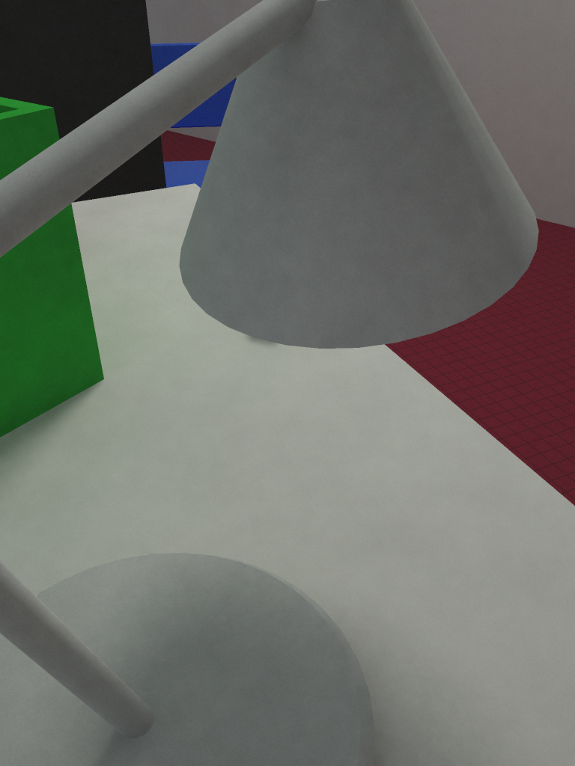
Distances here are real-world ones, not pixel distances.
Query: What is the distance between pixel [296, 256] and pixel [175, 290], measured point to point? Use a full sentence.
Result: In the real scene, pixel [296, 256] and pixel [175, 290] are separated by 366 millimetres, point to point.
Query: Pixel [296, 256] nearer to the lens than pixel [539, 255]? Reply YES or NO.
Result: YES
Query: distance pixel [430, 203] and pixel [435, 554]
Tell me briefly.
Result: distance from pixel [430, 203] to pixel [435, 554] is roughly 178 millimetres
